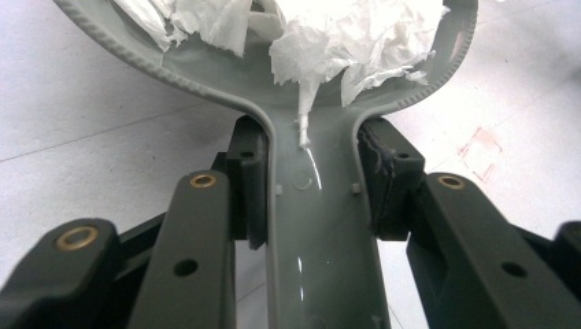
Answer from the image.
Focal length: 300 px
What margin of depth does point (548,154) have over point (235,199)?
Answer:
That's about 16.0 centimetres.
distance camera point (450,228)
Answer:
Its depth is about 6.2 centimetres.
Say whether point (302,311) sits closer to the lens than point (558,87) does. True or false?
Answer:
True.
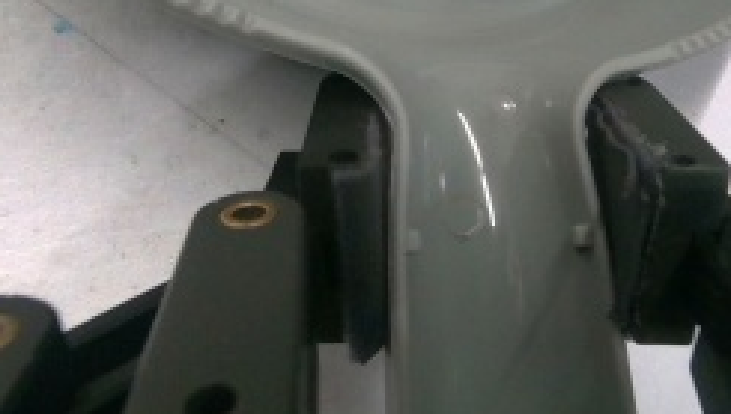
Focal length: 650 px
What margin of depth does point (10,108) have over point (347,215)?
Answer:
That's about 2.9 centimetres.
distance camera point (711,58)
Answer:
Its depth is about 13.1 centimetres.
